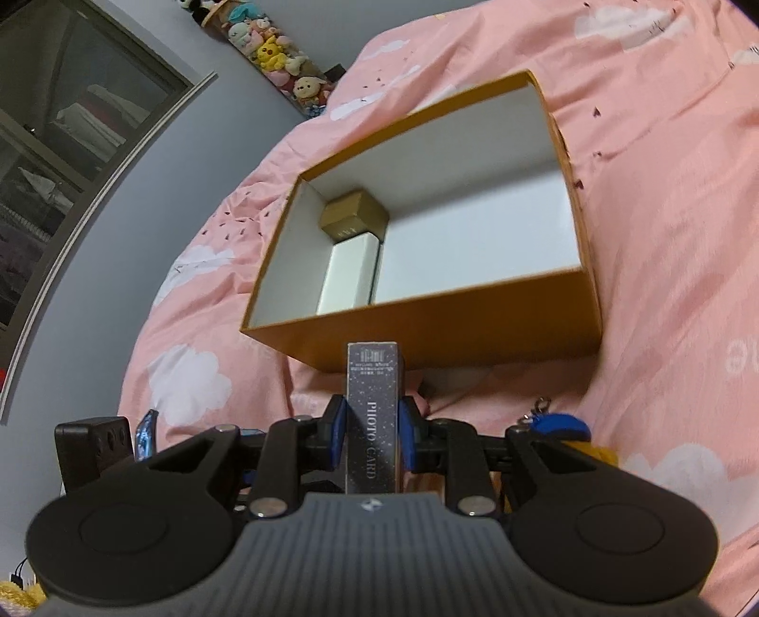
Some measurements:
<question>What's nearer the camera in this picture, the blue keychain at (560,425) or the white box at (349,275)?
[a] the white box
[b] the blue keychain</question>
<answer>b</answer>
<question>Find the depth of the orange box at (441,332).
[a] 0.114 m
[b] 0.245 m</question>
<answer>b</answer>
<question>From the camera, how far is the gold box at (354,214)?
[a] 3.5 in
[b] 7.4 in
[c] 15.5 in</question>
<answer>c</answer>
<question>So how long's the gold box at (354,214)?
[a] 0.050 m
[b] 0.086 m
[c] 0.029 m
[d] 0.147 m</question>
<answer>b</answer>
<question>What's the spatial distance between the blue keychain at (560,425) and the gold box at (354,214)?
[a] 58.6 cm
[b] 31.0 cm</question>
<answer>b</answer>
